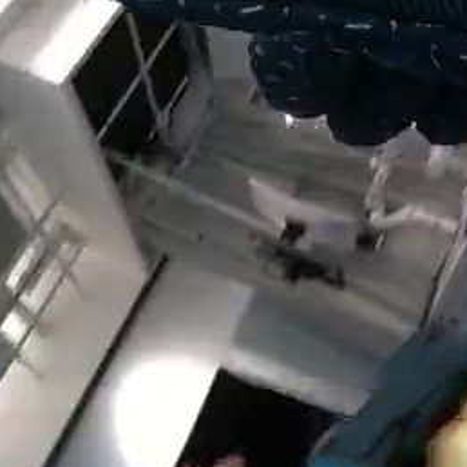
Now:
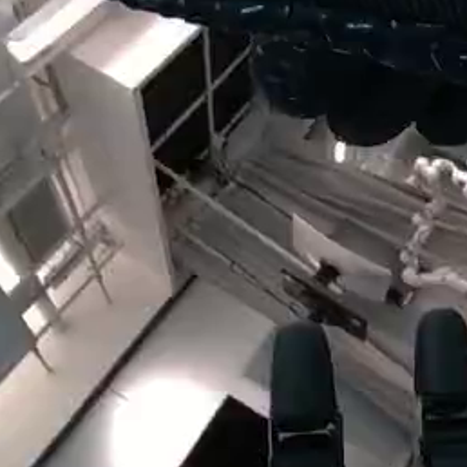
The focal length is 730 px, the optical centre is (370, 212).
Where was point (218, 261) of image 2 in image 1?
[186, 239]
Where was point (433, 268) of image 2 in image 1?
[399, 208]
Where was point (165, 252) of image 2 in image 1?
[132, 239]
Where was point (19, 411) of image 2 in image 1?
[17, 420]
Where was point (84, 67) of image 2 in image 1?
[9, 69]
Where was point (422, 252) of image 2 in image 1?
[385, 194]
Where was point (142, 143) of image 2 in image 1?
[85, 135]
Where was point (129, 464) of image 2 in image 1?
[136, 450]
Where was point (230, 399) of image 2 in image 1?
[222, 371]
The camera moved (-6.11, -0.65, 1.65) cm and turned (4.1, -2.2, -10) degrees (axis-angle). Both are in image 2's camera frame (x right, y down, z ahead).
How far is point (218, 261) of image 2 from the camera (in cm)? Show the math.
Match in image 1: (186, 239)
Lens distortion: small
With the camera's turn undone = (186, 239) rotated by (-4.1, 2.2, 10) degrees = (208, 261)
Shift in x = 208 - 218 = -10 px
Pixels from centre = 208 - 370 = -162 px
Depth = (focal length · move right - pixels from centre · move ahead) / shift = (730 · (-6.11) - (-162) · 1.65) / (-10) = (-4460.3 - (-267.3)) / (-10) = -4193 / (-10) = 419.3 cm
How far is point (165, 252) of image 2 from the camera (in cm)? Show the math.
Match in image 1: (132, 239)
Lens distortion: small
With the camera's turn undone = (132, 239) rotated by (-4.1, 2.2, 10) degrees = (156, 252)
Shift in x = 156 - 165 = -9 px, too small to triangulate
Depth ≈ 401.7 cm
